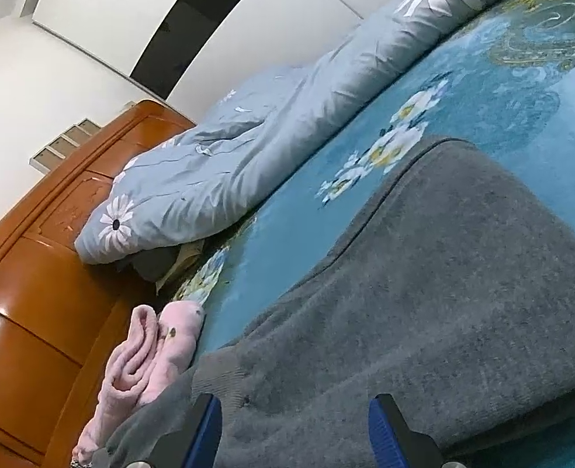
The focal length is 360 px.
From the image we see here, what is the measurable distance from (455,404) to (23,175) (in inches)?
62.72

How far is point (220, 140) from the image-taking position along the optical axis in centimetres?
104.8

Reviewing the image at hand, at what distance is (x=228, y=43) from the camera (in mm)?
1718

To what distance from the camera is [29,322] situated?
0.751 m

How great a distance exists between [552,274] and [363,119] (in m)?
0.498

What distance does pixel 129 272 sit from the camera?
103.7 centimetres

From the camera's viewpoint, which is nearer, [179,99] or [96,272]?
[96,272]

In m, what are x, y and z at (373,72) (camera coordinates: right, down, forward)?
(0.140, -0.279, 0.554)

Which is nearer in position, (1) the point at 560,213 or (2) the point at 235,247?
(1) the point at 560,213

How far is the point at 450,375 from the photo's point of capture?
107 millimetres

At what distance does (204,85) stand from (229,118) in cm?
98.5

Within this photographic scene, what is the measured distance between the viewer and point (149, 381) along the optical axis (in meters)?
0.418

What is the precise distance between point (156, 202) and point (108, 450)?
62.4 centimetres

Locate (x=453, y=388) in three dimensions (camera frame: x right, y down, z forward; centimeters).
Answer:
(5.7, 4.9, 10.3)

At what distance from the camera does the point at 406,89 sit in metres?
0.483

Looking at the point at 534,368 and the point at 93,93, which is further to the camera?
the point at 93,93

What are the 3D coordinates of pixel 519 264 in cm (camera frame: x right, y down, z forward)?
(8.6, 0.7, 11.4)

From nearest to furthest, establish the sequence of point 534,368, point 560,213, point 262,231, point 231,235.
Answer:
point 534,368
point 560,213
point 262,231
point 231,235

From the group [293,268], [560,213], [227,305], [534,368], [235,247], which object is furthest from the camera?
[235,247]

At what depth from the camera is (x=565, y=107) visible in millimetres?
187

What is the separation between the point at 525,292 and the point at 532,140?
0.157 meters

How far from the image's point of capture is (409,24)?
0.499 m

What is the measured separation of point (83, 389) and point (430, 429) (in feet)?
3.024
